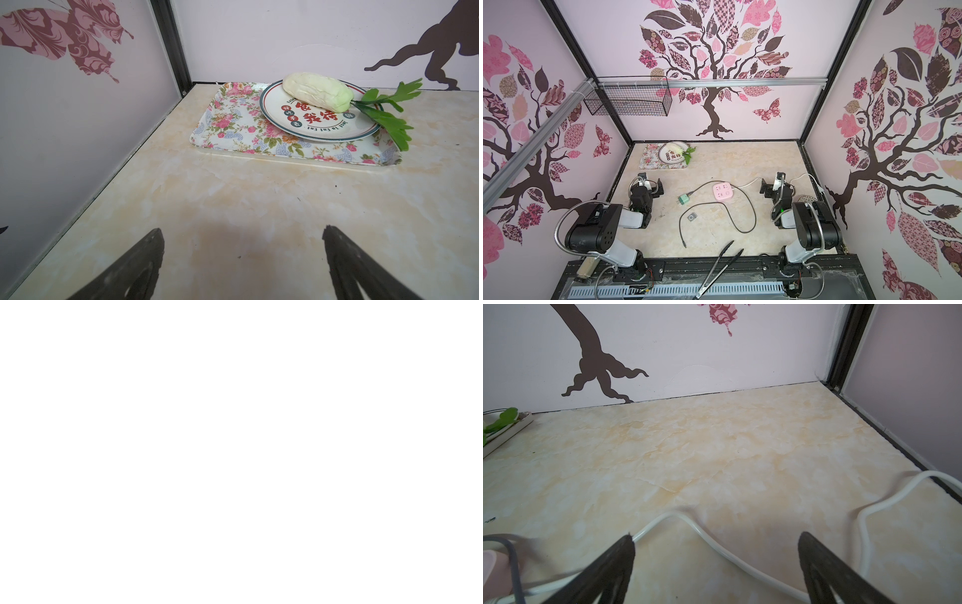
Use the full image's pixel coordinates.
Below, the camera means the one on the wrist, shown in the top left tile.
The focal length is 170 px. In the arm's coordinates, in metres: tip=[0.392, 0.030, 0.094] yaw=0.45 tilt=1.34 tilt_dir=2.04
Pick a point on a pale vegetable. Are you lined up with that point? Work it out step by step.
Pale vegetable: pixel (316, 91)
Going straight down, the gripper lands at: (247, 279)
Offset right in the picture: about 0.127 m
Offset up in the picture: about 0.234 m
Picture right, in the arm's axes = (cos(yaw), sin(yaw)) = (cos(0.45), sin(0.45)) = (0.900, 0.435)
Picture up, in the arm's axes = (-sin(yaw), cos(yaw)) = (-0.435, 0.900)
Move = offset right * picture right + offset up * picture up = 0.127 * (0.900, 0.435) + 0.234 * (-0.435, 0.900) = (0.013, 0.266) m
Target = tip + move = (0.392, 0.030) + (0.013, 0.266) = (0.405, 0.296) m
Length of the move = sqrt(0.013^2 + 0.266^2) = 0.266 m
Lined up (within 0.02 m)? 0.266 >= 0.02, so no
